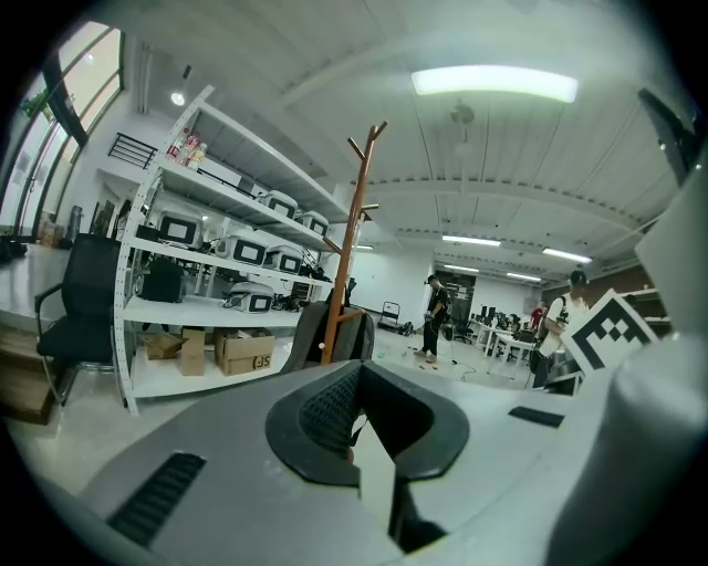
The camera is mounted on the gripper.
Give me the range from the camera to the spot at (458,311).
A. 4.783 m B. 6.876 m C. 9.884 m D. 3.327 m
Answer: A
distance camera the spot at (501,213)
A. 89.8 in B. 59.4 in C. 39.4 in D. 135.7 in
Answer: A
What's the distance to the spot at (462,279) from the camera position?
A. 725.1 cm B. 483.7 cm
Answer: B
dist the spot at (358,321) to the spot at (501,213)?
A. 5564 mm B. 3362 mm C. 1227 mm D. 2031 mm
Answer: B
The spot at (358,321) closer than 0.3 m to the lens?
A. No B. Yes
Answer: A
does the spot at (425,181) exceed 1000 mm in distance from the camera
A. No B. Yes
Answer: B
